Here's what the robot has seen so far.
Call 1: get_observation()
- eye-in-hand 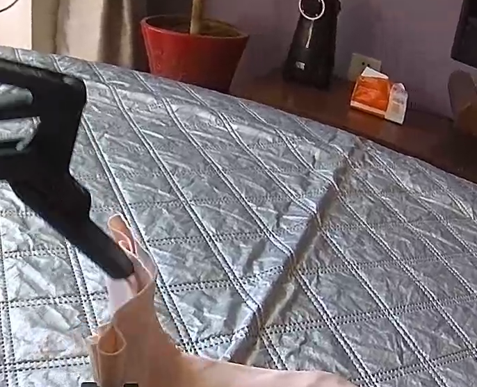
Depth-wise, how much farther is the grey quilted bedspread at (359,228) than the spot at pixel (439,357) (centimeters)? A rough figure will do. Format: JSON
{"result_cm": 12}
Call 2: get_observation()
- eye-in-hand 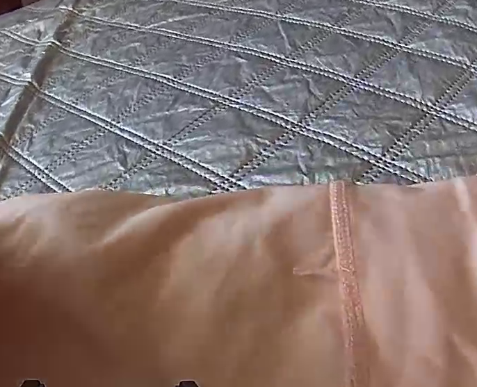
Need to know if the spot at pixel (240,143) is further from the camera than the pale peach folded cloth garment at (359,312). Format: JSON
{"result": true}
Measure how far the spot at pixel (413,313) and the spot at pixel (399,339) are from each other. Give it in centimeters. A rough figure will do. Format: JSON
{"result_cm": 1}
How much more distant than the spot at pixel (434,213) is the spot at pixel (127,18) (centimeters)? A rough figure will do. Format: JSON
{"result_cm": 26}
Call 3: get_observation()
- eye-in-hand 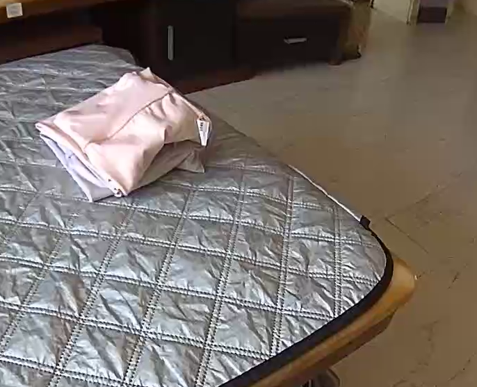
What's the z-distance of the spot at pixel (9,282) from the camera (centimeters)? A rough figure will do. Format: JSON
{"result_cm": 40}
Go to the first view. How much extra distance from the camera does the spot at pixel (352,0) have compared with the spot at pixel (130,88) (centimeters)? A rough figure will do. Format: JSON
{"result_cm": 74}
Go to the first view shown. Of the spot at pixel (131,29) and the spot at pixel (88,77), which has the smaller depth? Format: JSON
{"result": "spot at pixel (88,77)"}
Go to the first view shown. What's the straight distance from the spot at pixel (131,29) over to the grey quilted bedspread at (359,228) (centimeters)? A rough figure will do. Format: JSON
{"result_cm": 102}
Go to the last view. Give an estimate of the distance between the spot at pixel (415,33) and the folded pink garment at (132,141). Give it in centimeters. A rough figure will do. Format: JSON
{"result_cm": 275}
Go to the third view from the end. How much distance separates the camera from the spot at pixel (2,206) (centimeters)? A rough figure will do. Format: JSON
{"result_cm": 37}
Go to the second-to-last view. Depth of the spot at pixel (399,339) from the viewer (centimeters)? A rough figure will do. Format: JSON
{"result_cm": 14}
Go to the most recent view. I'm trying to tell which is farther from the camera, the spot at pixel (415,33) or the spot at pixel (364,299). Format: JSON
{"result": "spot at pixel (415,33)"}
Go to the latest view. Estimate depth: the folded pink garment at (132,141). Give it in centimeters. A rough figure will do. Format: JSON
{"result_cm": 50}
